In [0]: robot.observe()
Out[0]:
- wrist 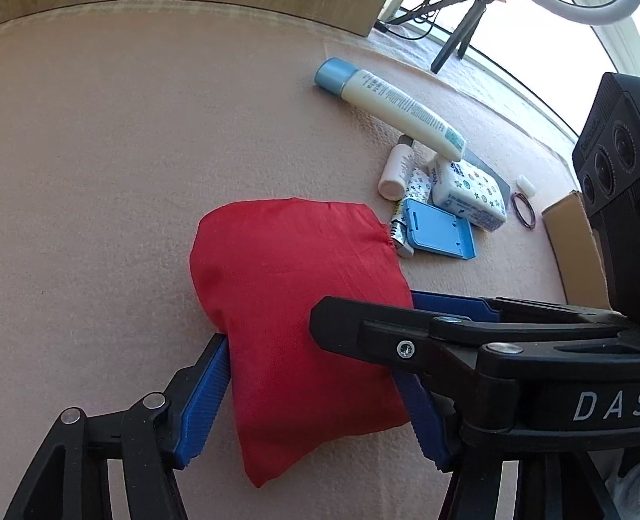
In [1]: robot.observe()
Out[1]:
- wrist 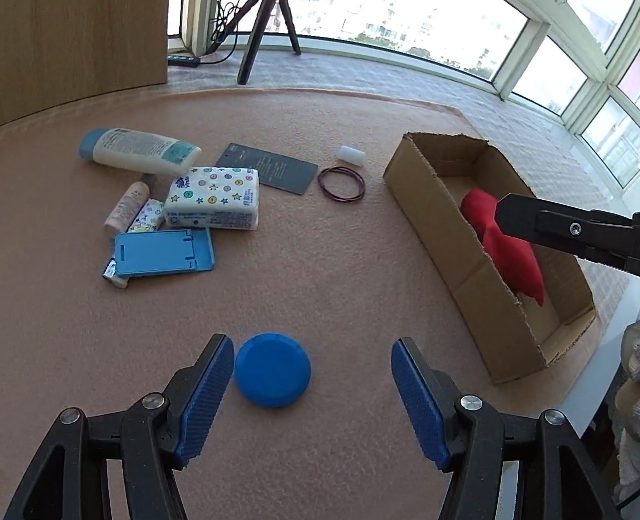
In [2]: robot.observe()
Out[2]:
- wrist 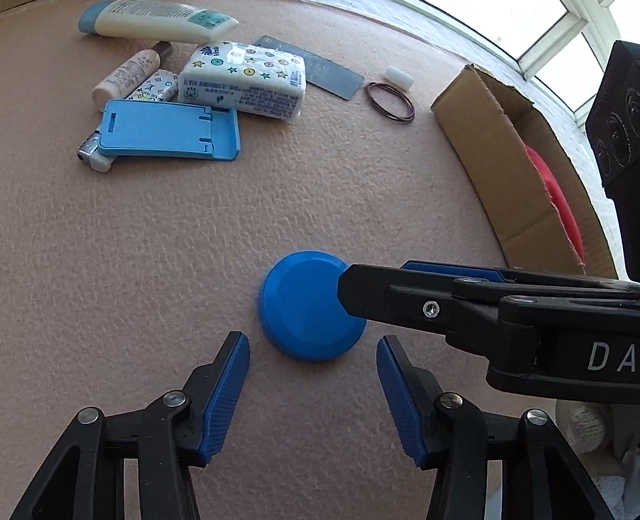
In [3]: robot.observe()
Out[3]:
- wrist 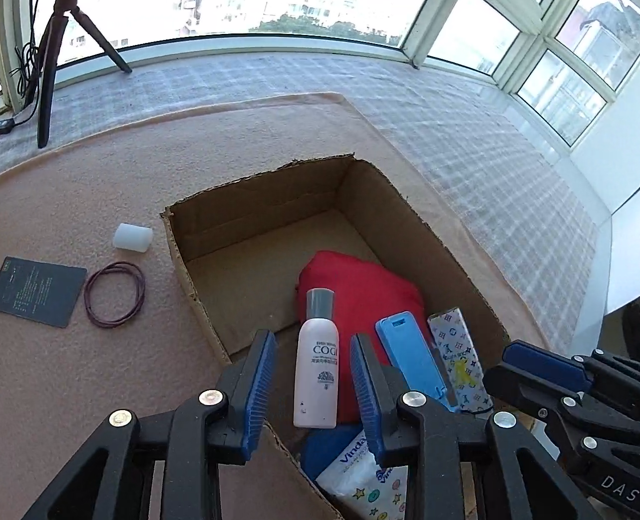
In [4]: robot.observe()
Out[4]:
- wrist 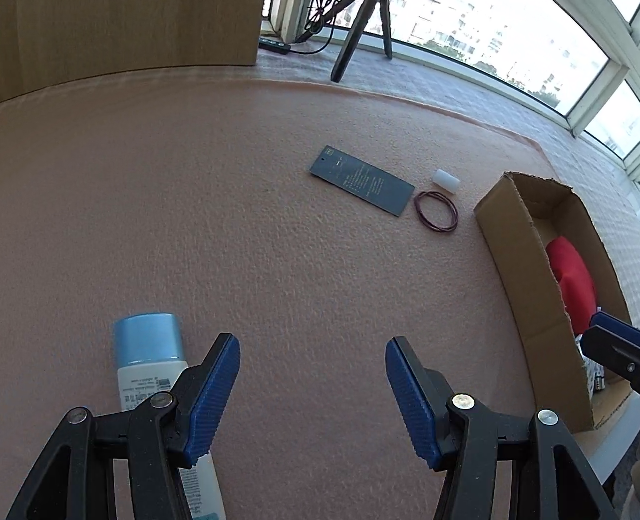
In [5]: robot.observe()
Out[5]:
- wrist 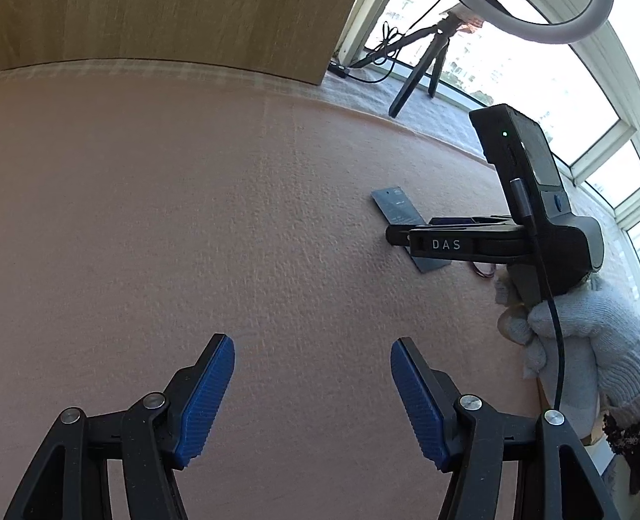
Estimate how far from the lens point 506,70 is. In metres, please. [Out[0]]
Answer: 0.544 m
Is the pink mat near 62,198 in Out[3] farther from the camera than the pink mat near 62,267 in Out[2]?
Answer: yes
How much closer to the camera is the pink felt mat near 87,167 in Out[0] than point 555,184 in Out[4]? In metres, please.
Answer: 0.138 m
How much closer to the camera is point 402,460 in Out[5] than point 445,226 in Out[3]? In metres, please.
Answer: 0.155 m
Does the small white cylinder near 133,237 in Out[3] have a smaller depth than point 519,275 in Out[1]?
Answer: yes
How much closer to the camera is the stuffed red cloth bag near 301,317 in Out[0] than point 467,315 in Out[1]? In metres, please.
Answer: 0.144 m
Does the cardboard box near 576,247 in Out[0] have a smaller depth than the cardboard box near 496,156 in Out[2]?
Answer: no
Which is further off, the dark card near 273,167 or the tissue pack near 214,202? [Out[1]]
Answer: the dark card
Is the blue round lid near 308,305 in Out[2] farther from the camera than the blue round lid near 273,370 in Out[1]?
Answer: no
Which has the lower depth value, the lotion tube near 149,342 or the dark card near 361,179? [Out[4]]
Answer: the lotion tube
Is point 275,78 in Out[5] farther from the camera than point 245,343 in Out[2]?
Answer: yes
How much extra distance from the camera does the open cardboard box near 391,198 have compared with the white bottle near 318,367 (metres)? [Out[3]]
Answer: 0.126 m
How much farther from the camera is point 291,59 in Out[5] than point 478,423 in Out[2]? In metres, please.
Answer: 0.275 m
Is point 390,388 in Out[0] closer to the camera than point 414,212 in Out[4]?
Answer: yes
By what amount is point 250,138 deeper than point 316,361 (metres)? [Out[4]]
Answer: 0.085 m
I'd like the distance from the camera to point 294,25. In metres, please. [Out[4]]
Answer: 0.387 m
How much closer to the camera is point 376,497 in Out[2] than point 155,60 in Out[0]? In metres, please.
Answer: 0.075 m
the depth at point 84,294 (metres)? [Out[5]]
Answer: 0.158 m
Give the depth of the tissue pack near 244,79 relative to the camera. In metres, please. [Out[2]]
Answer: 0.147 m
